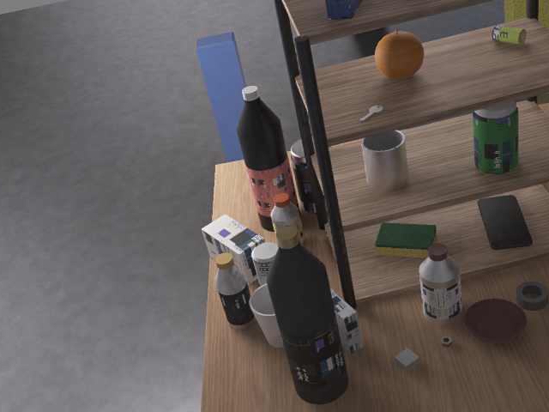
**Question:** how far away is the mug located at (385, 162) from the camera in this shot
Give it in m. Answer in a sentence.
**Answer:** The mug located at (385, 162) has a depth from the camera of 1.23 m.

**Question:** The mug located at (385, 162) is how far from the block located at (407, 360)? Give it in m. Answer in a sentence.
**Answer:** Measured in 3D, the distance from the block located at (407, 360) to the mug located at (385, 162) is 0.32 m.

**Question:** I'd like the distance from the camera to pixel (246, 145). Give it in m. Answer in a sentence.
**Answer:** Measured from the camera, pixel (246, 145) is 1.42 m away.

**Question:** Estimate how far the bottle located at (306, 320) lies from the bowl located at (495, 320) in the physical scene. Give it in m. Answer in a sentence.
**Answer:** The estimated distance from the bottle located at (306, 320) to the bowl located at (495, 320) is 0.36 m.

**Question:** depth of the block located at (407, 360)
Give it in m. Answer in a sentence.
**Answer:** The block located at (407, 360) is at a depth of 1.17 m.

